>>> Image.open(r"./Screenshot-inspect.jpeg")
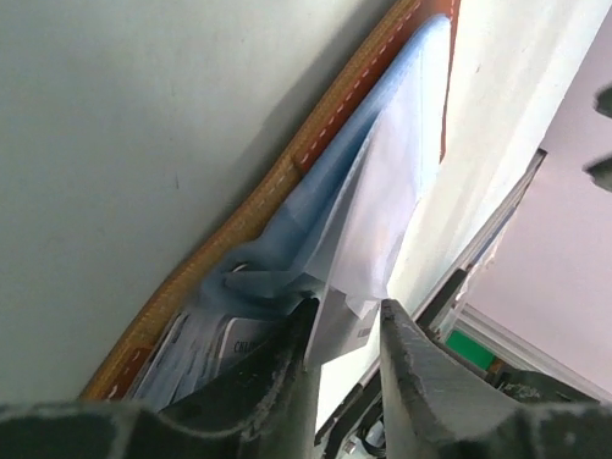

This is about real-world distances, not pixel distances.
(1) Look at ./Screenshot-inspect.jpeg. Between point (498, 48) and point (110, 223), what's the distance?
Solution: Approx. 16.7 centimeters.
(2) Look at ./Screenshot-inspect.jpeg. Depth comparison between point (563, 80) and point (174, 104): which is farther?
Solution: Point (563, 80).
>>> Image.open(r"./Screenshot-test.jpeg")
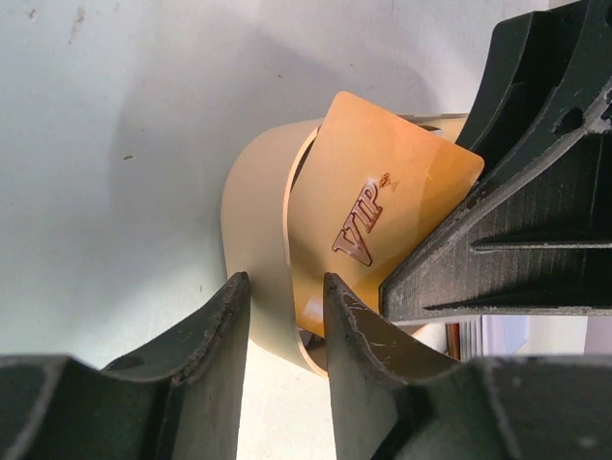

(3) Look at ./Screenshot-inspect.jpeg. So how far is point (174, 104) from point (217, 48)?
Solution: Approx. 1.0 centimeters.
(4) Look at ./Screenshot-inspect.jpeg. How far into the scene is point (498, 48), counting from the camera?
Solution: Approx. 19.3 centimeters.
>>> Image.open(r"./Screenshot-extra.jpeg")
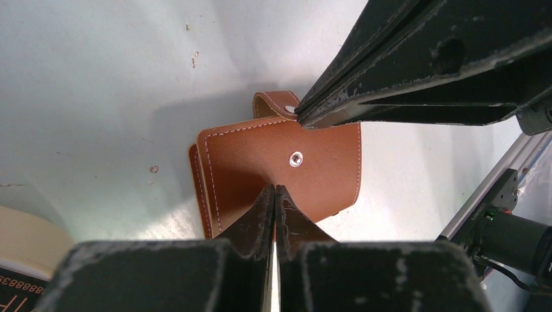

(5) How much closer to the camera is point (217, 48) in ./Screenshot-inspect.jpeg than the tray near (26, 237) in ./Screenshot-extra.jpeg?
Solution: 2.0 centimeters.
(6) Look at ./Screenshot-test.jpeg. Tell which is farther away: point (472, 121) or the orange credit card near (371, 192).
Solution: Point (472, 121).
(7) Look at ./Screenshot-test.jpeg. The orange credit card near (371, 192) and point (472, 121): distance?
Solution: Approx. 5.8 centimeters.
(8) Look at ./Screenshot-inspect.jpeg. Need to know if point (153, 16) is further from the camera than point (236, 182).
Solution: Nope.
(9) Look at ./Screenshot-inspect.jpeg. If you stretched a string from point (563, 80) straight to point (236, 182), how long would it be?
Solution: Approx. 38.1 centimeters.
